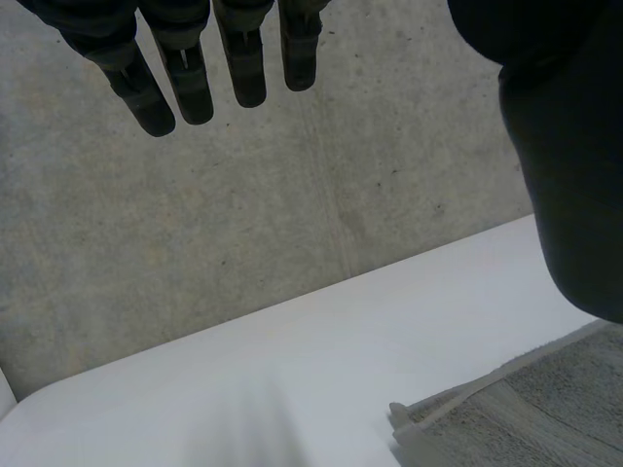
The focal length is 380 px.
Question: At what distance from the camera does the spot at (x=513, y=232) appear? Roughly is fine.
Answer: Estimated at 0.73 meters.

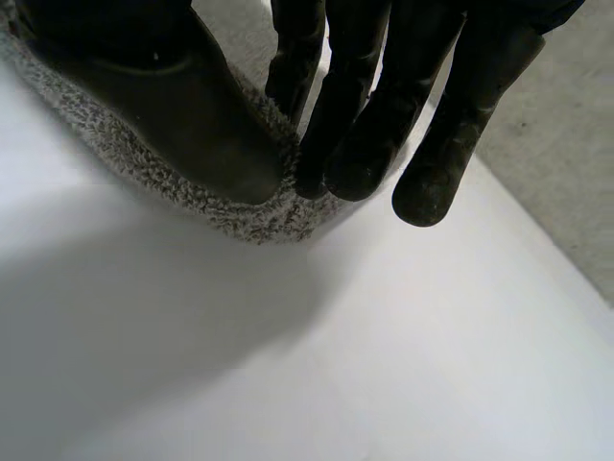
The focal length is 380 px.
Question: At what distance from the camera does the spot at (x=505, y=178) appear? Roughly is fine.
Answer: Estimated at 0.58 meters.

